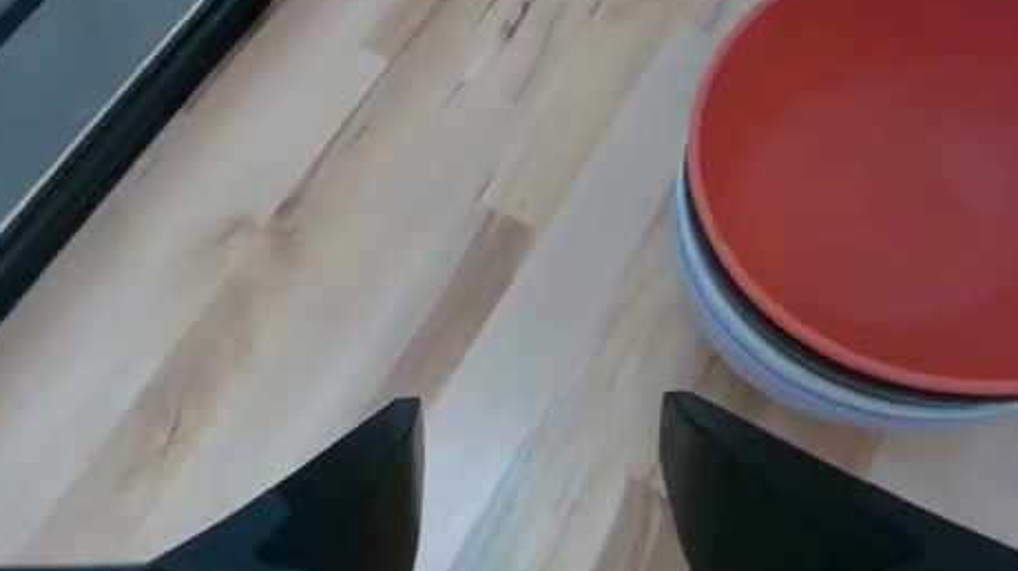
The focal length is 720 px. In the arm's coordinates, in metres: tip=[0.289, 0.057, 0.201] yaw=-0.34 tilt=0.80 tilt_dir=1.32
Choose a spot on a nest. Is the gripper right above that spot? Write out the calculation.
Nest: at (928, 160)
Spot straight below the gripper: (544, 562)
Offset right in the image ≈ 0.150 m
Offset up in the image ≈ 0.131 m
Image right, in the arm's axes = (cos(yaw), sin(yaw)) = (cos(-0.34), sin(-0.34)) = (0.943, -0.333)
Image up, in the arm's axes = (-sin(yaw), cos(yaw)) = (0.333, 0.943)
Move = offset right * image right + offset up * image up = 0.150 * (0.943, -0.333) + 0.131 * (0.333, 0.943) = (0.185, 0.074) m
New position = tip + move = (0.289, 0.057) + (0.185, 0.074) = (0.474, 0.131) m
Length of the move = sqrt(0.185^2 + 0.074^2) = 0.199 m
Lined up (within 0.02 m)? 0.199 >= 0.02, so no
